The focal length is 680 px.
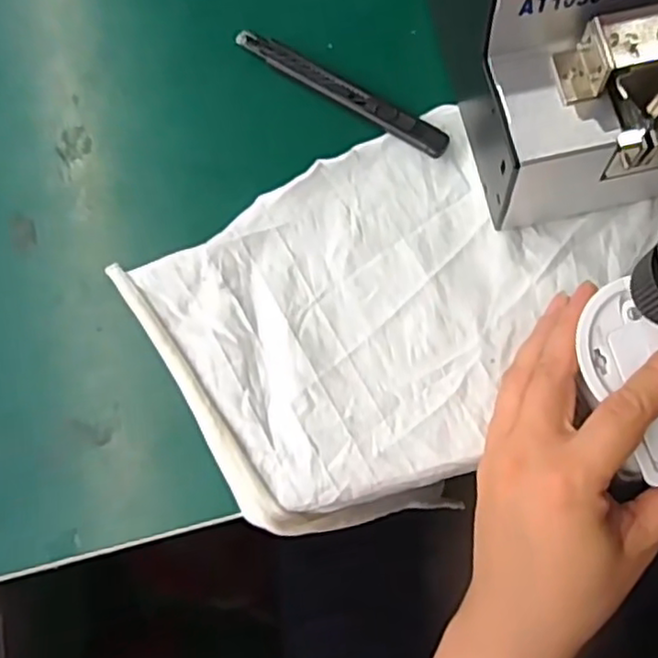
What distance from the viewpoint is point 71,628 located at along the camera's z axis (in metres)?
0.833

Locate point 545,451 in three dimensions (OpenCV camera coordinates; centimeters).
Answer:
(9.0, 5.2, 27.8)

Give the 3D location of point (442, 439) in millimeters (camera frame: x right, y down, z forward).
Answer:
(57, 55, 337)

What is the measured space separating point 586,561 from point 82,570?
71.4 centimetres

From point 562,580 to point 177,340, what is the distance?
216mm

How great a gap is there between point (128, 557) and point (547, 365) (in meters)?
0.732

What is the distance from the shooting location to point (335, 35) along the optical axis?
2.423 ft

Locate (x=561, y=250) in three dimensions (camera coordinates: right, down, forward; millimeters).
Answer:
(123, -41, 346)

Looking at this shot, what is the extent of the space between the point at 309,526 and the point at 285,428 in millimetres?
58

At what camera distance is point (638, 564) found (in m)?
0.274

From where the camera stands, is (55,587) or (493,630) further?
(55,587)

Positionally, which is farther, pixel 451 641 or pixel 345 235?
pixel 345 235

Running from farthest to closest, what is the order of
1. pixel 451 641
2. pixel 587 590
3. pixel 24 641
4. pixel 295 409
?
pixel 24 641 → pixel 295 409 → pixel 451 641 → pixel 587 590

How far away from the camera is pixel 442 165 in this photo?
0.372 meters

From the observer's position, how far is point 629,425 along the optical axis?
265 millimetres

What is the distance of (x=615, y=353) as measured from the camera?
0.288 meters

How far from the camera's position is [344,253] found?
36.5cm

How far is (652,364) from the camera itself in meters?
0.274

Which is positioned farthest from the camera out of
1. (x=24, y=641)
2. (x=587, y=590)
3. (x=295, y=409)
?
(x=24, y=641)

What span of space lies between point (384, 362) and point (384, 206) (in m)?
0.086

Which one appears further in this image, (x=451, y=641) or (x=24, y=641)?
(x=24, y=641)

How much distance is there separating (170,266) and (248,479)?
0.117 metres

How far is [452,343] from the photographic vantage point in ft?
1.142
